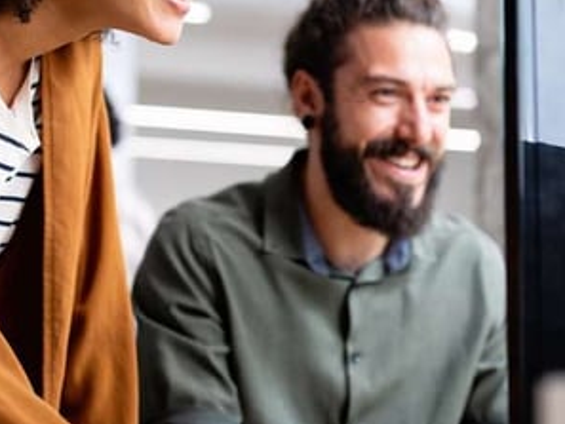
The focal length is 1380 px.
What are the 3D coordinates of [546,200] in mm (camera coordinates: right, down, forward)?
(176, -8, 913)

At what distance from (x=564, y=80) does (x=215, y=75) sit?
9.55 meters

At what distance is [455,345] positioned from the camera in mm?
1893

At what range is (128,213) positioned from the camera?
3.49m

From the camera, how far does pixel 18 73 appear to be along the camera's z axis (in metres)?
1.47

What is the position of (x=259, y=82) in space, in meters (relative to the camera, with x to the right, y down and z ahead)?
(-0.18, -1.02, 10.76)

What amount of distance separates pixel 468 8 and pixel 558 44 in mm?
8290

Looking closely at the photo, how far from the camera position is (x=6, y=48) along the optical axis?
144cm

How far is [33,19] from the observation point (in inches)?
56.9

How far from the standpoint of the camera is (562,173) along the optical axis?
0.92 meters

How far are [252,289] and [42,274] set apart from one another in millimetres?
437

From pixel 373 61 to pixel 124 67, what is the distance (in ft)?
21.6

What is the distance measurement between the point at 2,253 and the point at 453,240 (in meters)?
0.75

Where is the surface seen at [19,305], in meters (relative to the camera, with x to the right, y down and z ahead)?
(-0.28, 0.10, 1.49)

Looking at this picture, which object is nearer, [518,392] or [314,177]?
[518,392]

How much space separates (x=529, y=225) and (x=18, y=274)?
2.43 ft

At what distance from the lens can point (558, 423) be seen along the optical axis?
566mm

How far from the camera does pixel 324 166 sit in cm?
196

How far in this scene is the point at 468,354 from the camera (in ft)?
6.22
